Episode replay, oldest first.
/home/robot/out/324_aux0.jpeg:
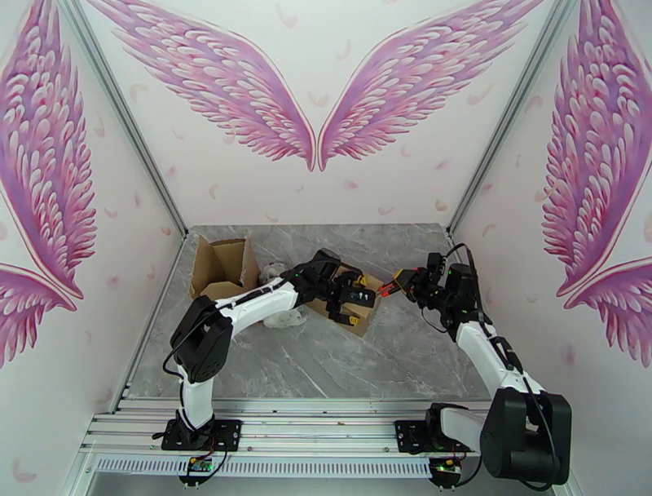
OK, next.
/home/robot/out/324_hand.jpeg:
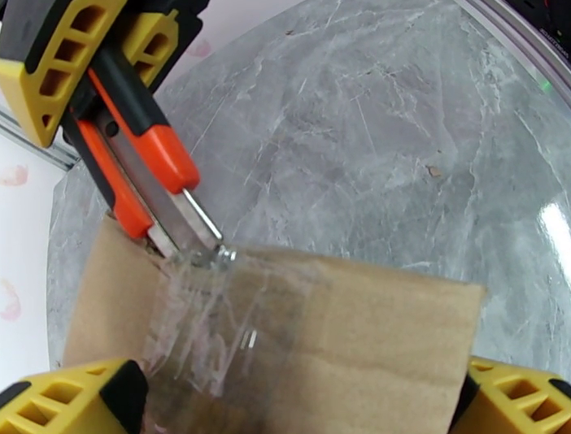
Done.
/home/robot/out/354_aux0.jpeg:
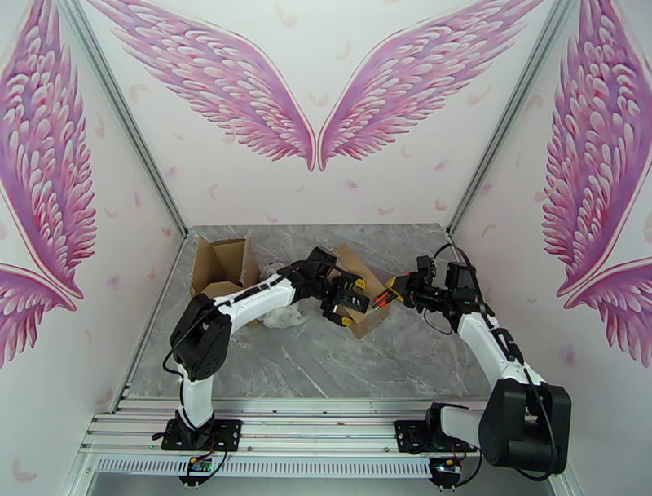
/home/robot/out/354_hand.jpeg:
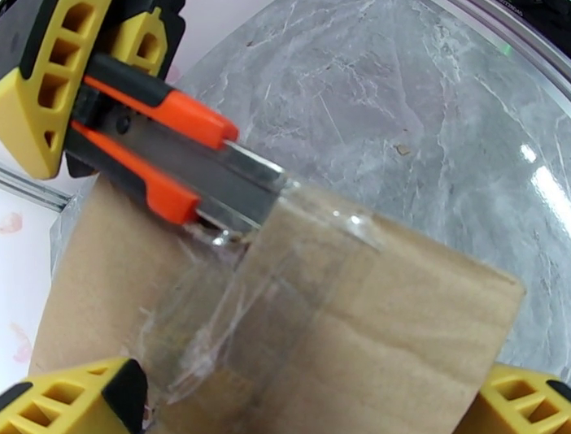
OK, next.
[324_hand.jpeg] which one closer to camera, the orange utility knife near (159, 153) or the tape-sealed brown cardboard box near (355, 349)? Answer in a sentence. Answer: The tape-sealed brown cardboard box is closest.
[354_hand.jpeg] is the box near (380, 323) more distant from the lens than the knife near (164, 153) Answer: no
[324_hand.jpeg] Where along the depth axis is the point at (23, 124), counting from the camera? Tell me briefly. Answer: Roughly 9.3 cm from the viewpoint.
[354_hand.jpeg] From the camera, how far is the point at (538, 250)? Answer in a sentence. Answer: That's 17.4 cm.
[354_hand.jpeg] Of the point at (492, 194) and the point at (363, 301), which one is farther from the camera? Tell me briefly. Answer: The point at (492, 194), by depth.
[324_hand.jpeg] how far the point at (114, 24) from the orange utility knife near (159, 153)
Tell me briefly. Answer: Estimated: 6.3 cm.
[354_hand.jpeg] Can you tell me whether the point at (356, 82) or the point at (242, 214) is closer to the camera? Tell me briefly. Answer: the point at (242, 214)
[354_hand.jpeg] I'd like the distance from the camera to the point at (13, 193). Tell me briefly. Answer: About 50.3 cm from the camera.
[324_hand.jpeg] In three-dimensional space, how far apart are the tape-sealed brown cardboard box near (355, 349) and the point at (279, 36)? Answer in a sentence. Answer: I'd say 39.6 cm.
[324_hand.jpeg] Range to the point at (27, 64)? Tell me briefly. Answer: 6.9 cm or so.
